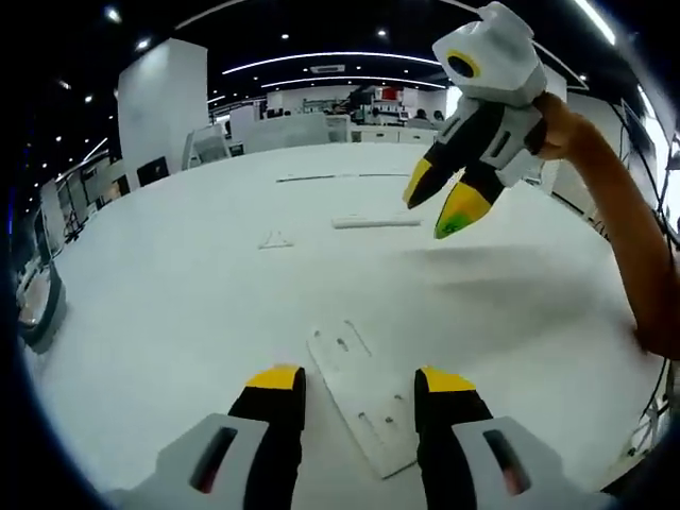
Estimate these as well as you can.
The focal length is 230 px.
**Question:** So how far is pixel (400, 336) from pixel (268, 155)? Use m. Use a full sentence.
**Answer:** distance from pixel (400, 336) to pixel (268, 155) is roughly 0.892m

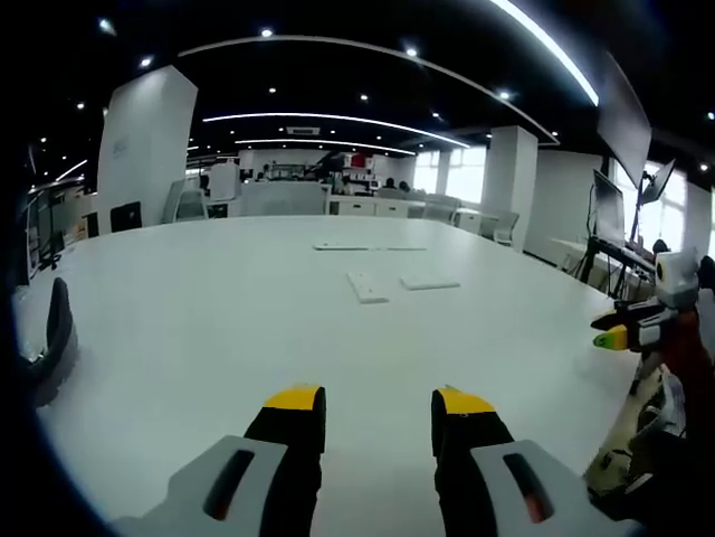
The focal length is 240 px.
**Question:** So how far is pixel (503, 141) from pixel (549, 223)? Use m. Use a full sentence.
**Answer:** distance from pixel (503, 141) to pixel (549, 223) is roughly 1.884m

